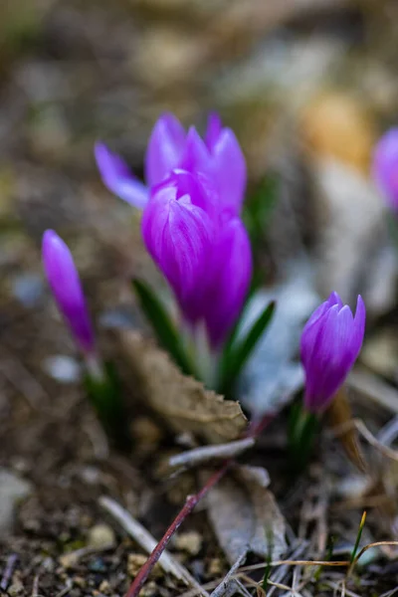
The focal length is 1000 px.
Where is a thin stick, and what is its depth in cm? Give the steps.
Location: (148, 542)
Opposite edges: (101, 497), (207, 596)
Size in pixels = √((207 − 101)² + (596 − 497)²) = 145 px
Real size ≈ 3.2 cm
Distance from the camera = focal length × real size / size in pixels = 1000 × 3.2 / 145 = 22.1 cm
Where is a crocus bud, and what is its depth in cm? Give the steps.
Location: (180, 239)
Opposite edges: (172, 173), (192, 320)
Size in pixels = √((192 − 172)² + (320 − 173)²) = 148 px
Real size ≈ 3.1 cm
Distance from the camera = focal length × real size / size in pixels = 1000 × 3.1 / 148 = 20.9 cm
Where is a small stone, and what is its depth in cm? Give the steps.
Location: (63, 368)
Opposite edges: (44, 361), (81, 375)
Size in pixels = √((81 − 44)² + (375 − 361)²) = 40 px
Real size ≈ 1.0 cm
Distance from the camera = focal length × real size / size in pixels = 1000 × 1.0 / 40 = 25.0 cm
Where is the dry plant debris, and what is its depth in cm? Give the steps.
Location: (179, 394)
Opposite edges: (118, 338), (235, 439)
Size in pixels = √((235 − 118)² + (439 − 338)²) = 155 px
Real size ≈ 3.5 cm
Distance from the camera = focal length × real size / size in pixels = 1000 × 3.5 / 155 = 22.6 cm
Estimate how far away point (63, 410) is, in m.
0.25
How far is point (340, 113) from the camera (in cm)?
34.0
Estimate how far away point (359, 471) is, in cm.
23.3
